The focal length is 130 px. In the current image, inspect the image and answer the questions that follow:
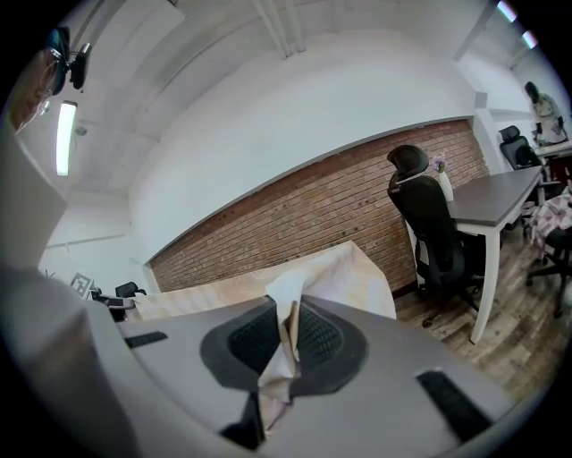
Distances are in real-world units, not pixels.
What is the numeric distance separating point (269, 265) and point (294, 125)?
4.199 ft

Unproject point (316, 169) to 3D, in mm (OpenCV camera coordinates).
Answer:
(254, -524, 1082)

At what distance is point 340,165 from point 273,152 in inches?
22.51

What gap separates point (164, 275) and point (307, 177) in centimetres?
281.4

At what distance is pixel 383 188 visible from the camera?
0.965m

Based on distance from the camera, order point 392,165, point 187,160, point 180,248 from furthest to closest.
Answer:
point 180,248 > point 187,160 > point 392,165

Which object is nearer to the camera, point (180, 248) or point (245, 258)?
point (245, 258)

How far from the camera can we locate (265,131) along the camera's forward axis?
1.009 metres

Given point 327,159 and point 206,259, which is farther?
point 206,259

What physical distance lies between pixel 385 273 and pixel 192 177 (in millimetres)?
2186

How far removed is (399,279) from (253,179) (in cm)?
162.9

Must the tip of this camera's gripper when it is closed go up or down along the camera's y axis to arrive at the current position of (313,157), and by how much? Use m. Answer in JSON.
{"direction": "up", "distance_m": 0.614}

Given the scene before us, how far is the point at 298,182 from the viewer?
1.132 m

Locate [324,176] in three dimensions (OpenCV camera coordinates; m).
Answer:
(0.319, -0.457, 1.075)

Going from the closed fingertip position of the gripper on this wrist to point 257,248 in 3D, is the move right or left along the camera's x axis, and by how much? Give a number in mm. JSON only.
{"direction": "left", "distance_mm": 283}

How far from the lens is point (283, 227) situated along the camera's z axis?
1216mm

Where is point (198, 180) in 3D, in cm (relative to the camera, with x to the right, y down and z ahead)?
(-93.9, -53.6, 123.4)

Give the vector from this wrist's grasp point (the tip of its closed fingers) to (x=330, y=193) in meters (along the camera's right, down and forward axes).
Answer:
(0.369, -0.364, 0.976)

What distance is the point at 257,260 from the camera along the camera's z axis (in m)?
1.323

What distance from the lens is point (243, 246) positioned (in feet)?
4.414

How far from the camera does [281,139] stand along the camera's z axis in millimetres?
988

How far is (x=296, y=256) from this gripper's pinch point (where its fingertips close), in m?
1.130

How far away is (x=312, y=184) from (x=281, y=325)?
1.140m

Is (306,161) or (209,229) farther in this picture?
(209,229)

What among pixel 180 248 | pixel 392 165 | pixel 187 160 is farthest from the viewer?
pixel 180 248

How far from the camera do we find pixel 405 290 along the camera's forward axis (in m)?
1.003

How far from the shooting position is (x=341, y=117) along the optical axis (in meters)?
0.849
